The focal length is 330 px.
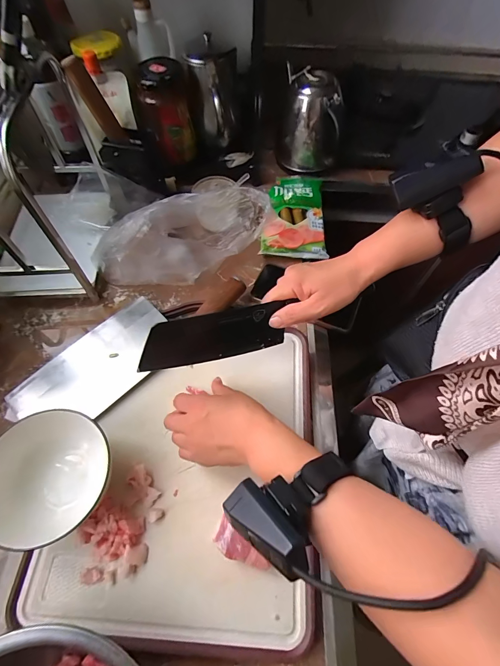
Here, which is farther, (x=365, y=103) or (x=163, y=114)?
(x=365, y=103)

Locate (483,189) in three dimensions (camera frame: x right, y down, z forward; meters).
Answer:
(0.216, -0.133, 0.301)

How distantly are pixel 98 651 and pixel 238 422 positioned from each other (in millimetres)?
212

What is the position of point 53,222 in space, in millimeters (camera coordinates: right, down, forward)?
(-324, -183, 538)

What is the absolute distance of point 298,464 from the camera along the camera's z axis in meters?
0.269

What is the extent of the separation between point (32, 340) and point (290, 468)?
0.428 meters

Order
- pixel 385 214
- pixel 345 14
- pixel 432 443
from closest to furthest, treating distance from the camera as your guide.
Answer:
pixel 432 443
pixel 385 214
pixel 345 14

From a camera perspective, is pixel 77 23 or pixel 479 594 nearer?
pixel 479 594

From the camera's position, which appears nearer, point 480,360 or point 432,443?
point 480,360

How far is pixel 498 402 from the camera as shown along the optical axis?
185 mm

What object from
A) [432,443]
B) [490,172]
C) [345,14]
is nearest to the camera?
[432,443]

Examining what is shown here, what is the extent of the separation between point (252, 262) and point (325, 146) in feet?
0.889

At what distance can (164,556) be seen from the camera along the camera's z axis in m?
0.343

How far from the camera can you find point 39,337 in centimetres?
48.9

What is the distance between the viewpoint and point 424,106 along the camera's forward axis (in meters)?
0.812

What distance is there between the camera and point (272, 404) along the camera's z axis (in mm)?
443

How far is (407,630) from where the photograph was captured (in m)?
0.177

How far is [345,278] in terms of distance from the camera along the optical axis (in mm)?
333

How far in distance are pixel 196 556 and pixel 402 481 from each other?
230 mm

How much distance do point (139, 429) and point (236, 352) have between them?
15.8 centimetres

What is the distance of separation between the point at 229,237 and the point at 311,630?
523mm

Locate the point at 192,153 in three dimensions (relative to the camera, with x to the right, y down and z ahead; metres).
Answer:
(-0.115, -0.360, 0.652)

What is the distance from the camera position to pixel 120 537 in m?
0.335
